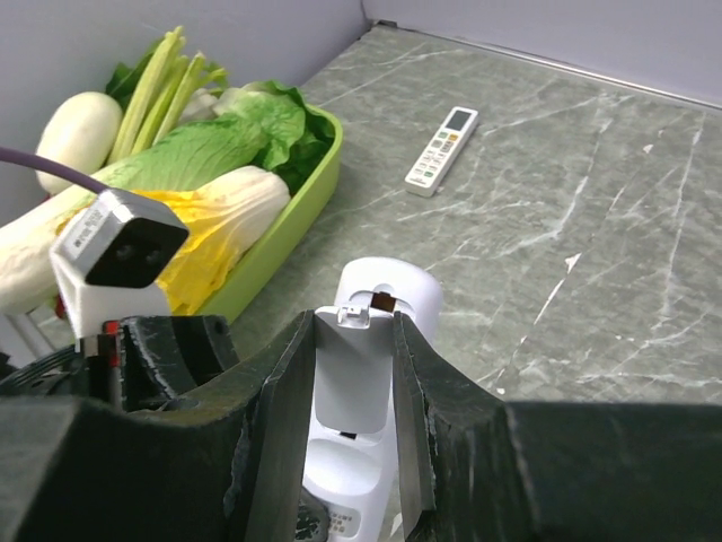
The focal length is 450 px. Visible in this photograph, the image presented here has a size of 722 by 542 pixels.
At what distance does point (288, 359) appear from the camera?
9.9 cm

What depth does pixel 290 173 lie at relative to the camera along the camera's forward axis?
505 millimetres

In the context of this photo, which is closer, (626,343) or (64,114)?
(626,343)

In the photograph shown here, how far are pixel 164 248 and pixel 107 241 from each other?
0.098 ft

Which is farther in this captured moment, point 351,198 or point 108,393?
point 351,198

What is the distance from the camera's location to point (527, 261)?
0.470 meters

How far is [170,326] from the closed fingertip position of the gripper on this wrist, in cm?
10.6

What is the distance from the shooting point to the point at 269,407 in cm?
7.5

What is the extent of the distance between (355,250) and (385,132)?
20.5 cm

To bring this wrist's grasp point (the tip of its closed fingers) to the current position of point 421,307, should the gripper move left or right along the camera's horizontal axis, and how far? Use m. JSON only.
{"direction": "right", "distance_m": 0.028}

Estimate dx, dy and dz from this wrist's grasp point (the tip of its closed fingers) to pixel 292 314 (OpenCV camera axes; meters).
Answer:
(-0.078, 0.031, 0.335)

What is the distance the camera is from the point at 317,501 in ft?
0.619

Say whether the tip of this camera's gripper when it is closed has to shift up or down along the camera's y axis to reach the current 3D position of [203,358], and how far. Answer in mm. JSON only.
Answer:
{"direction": "down", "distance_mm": 26}

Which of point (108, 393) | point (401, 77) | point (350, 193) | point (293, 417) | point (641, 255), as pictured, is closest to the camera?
point (293, 417)

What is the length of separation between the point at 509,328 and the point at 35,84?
22.68 inches

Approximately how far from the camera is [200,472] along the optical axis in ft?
0.170

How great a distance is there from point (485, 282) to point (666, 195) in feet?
0.747

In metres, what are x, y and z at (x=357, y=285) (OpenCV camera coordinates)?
(-0.005, 0.007, 0.194)

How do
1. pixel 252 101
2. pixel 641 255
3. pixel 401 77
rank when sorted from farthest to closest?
1. pixel 401 77
2. pixel 252 101
3. pixel 641 255

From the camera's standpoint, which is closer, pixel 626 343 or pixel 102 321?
pixel 102 321

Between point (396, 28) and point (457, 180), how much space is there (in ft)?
1.323

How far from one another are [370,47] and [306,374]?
761mm

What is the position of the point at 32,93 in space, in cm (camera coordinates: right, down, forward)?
(-37.7, -19.6, 49.1)

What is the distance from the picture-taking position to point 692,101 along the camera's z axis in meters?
0.557

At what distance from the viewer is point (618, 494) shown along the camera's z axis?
0.096ft

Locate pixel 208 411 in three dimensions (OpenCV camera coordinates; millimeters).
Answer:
(-25, 22, 68)

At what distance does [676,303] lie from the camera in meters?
0.416
